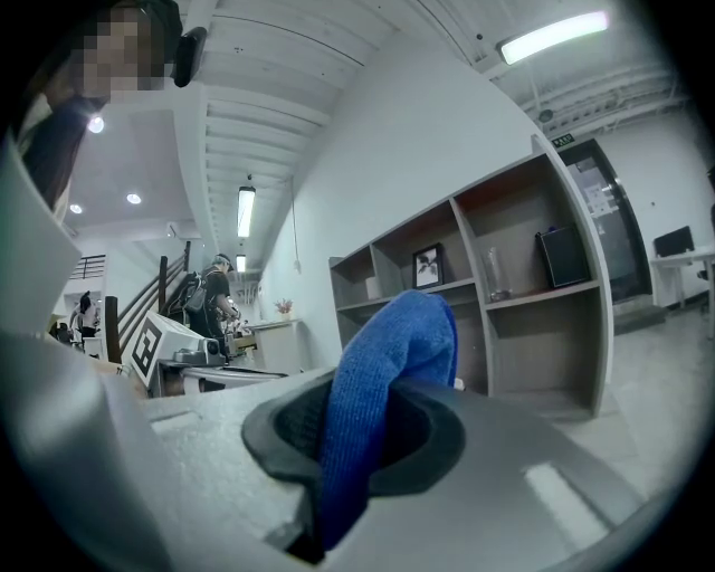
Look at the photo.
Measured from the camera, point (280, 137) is 137.6 centimeters away.
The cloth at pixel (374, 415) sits 6.8 centimeters from the camera.
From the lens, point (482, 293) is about 32.5 centimeters away.
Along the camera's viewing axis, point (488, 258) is 38.8 centimeters out.
